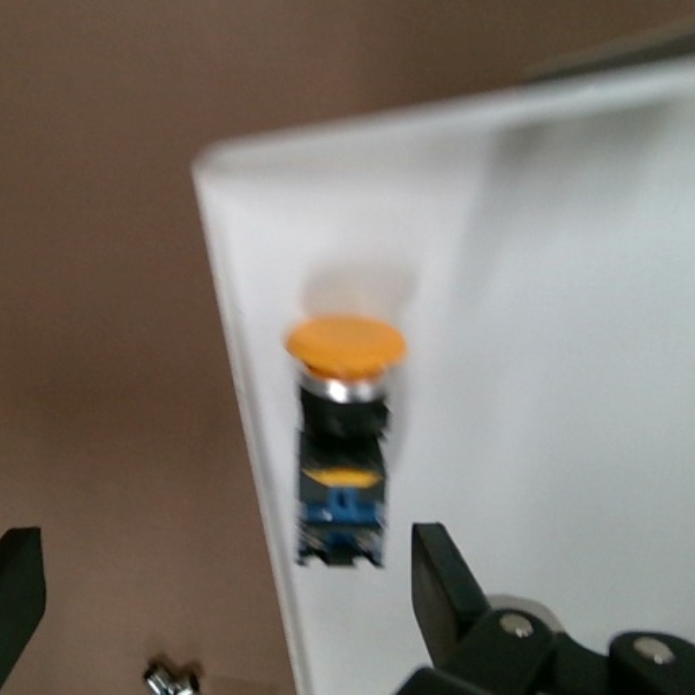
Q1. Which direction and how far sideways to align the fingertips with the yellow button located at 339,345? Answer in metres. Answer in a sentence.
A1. Laterally, the yellow button located at 339,345 lies away from the gripper tips by 0.039 metres right.

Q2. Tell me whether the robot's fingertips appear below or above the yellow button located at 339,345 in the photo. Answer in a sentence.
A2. In the photo, the robot's fingertips are below the yellow button located at 339,345.

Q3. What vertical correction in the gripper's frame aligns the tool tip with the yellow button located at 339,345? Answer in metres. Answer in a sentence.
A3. The up/down move of the end effector in its own frame that lines it up with the yellow button located at 339,345 is 0.035 metres up.

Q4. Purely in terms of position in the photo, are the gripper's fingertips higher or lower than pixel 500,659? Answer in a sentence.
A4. In the photo, the gripper's fingertips appear higher than pixel 500,659.

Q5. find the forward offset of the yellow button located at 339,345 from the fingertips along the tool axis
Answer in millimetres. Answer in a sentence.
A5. The axial distance from the jaws to the yellow button located at 339,345 is 87 millimetres.

